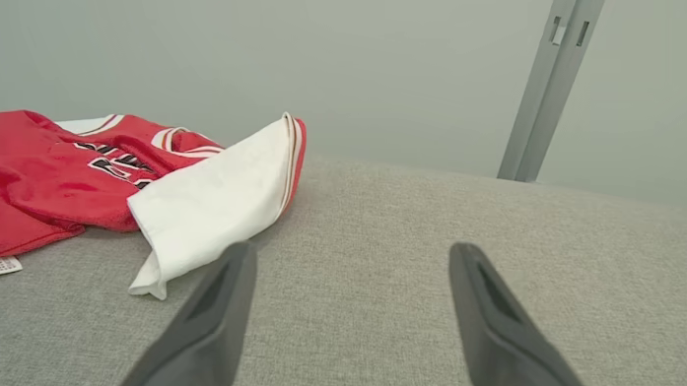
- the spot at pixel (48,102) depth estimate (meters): 0.70
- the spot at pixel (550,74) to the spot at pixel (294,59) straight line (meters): 0.36
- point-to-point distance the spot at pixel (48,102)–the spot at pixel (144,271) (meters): 0.57
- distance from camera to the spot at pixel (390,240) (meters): 0.33
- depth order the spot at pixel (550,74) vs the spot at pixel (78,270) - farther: spot at pixel (550,74)
